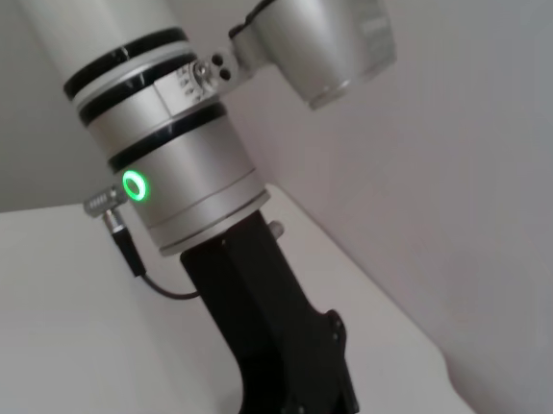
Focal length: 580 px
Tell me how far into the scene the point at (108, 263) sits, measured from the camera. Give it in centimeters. Estimated at 63.5 cm.
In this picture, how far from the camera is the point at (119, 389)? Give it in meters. Roughly 0.483 m from the viewpoint.
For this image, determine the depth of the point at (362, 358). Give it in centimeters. It's roughly 55.2 cm from the lens.
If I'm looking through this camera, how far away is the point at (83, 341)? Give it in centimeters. 52.7 cm or so.
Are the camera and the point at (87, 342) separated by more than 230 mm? Yes.
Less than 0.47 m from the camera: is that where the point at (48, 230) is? No.
